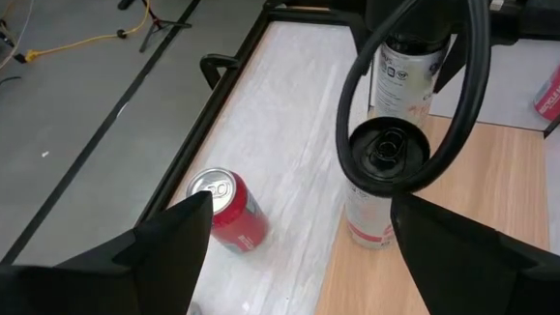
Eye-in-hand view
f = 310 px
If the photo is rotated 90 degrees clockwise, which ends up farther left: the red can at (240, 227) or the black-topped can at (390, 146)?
The red can.
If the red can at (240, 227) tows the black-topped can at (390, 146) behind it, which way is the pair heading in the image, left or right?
Left.
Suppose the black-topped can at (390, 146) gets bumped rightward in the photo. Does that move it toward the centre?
No.
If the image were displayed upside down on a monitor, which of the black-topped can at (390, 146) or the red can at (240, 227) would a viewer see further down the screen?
The black-topped can.
